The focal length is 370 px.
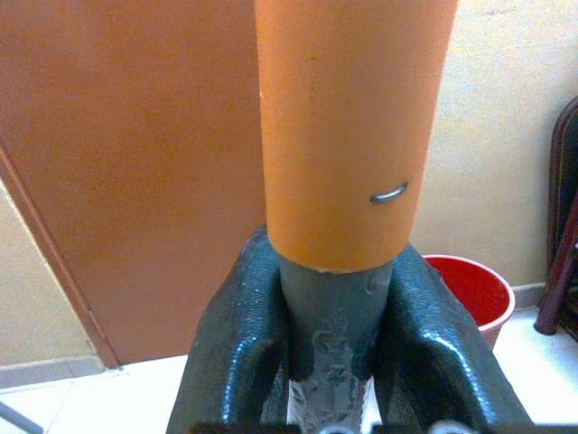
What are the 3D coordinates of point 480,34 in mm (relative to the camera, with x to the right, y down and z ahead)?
(399, -390, 772)

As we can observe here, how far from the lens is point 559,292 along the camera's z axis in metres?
0.944

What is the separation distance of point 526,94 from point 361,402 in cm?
96.8

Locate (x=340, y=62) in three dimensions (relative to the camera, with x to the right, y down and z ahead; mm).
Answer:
(7, -22, 51)

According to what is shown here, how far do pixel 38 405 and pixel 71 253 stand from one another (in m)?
0.474

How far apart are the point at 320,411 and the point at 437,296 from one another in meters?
0.040

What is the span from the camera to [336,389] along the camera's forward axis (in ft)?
0.248

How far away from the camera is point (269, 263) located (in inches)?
2.74

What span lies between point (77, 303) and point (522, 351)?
4.008 feet

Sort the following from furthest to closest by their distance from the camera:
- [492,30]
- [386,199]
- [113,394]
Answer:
1. [113,394]
2. [492,30]
3. [386,199]

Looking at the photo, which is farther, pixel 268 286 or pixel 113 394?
pixel 113 394

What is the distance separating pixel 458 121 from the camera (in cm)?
84.8

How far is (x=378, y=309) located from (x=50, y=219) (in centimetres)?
102.4

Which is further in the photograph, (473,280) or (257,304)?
(473,280)

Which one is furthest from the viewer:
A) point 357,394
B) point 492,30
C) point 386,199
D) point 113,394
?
point 113,394

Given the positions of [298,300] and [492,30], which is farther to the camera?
[492,30]

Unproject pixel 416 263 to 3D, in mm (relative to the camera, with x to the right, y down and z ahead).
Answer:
(24, 9, 70)

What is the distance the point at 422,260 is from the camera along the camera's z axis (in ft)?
0.234

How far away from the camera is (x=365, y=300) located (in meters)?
0.062

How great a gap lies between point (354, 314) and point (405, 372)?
1.3 cm

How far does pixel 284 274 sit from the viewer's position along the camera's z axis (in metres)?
0.064

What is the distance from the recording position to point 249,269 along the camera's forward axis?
2.70 inches

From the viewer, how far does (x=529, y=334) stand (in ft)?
3.389
